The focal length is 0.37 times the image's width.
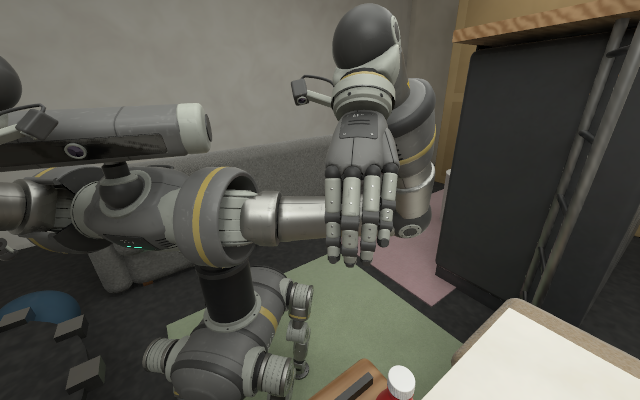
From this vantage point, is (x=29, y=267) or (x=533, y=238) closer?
(x=533, y=238)

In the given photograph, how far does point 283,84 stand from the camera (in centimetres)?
338.0

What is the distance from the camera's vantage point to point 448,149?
11.310 ft

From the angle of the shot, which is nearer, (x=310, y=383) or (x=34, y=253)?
(x=310, y=383)

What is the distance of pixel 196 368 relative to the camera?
0.734m

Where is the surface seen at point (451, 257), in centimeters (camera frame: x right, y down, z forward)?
(87.7, 38.4, 170.2)

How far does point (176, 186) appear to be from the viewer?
490 mm

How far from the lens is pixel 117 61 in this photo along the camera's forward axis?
240.8 centimetres

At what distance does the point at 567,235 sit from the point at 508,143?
1.711 ft

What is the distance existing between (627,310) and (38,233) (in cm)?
268.8

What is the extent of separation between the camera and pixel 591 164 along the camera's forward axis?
85.8 cm

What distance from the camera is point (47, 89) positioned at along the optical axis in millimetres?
2212

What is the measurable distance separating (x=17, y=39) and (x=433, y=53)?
483.7cm

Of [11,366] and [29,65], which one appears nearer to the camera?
[11,366]

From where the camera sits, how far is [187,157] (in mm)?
1768

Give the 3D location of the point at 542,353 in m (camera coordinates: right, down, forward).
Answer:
(0.486, 0.335, 0.558)

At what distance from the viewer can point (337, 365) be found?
50.49 inches

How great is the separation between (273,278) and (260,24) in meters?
3.118

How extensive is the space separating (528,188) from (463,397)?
3.799 feet

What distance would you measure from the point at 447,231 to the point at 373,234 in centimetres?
168.4

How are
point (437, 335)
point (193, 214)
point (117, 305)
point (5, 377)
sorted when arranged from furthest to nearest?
point (117, 305) → point (437, 335) → point (5, 377) → point (193, 214)

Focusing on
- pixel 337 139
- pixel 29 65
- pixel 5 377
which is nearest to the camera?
pixel 337 139

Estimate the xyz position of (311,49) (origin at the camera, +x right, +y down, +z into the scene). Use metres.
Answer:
(-0.115, -2.036, 3.452)
